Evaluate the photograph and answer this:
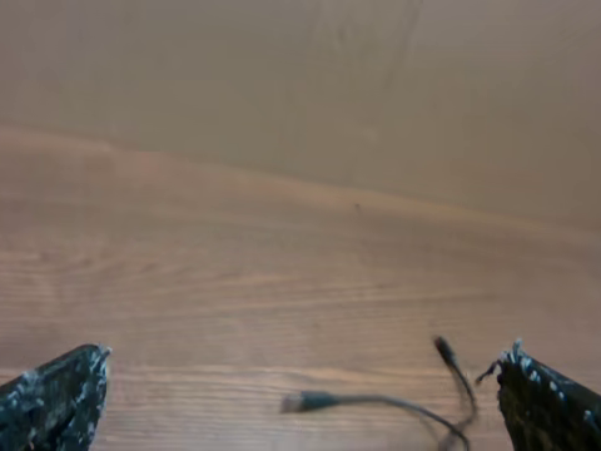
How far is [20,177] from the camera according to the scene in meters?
0.46

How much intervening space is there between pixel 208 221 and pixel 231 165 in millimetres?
163

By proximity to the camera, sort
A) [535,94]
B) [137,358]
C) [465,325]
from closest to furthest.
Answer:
1. [137,358]
2. [465,325]
3. [535,94]

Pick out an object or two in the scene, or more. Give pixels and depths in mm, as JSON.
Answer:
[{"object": "metal plug", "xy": [306, 404], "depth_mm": 328}]

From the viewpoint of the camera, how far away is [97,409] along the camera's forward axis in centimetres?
9.3

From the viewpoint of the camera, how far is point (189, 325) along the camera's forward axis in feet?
1.18

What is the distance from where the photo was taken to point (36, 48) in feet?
1.66

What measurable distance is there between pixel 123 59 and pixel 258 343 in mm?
412

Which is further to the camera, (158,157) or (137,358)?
(158,157)

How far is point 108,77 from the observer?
0.54m

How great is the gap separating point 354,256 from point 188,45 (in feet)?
1.16

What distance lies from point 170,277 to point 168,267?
0.01m

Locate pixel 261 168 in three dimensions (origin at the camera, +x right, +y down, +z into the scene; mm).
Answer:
(-63, -92, 657)

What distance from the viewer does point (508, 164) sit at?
76.1 centimetres

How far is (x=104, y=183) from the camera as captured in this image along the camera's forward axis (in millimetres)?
496

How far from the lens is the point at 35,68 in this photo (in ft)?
1.70

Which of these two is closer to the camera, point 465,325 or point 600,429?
point 600,429

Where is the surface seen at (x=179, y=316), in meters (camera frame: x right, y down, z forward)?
(-0.107, 0.081, 0.364)
